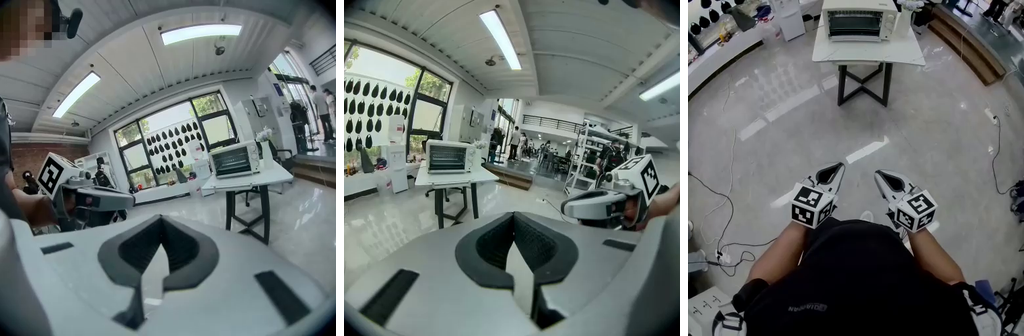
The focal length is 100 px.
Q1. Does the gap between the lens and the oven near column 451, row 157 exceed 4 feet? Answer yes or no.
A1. no

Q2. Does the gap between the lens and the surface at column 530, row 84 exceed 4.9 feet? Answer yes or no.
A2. yes

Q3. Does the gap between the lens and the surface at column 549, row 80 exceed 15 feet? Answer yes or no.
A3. no

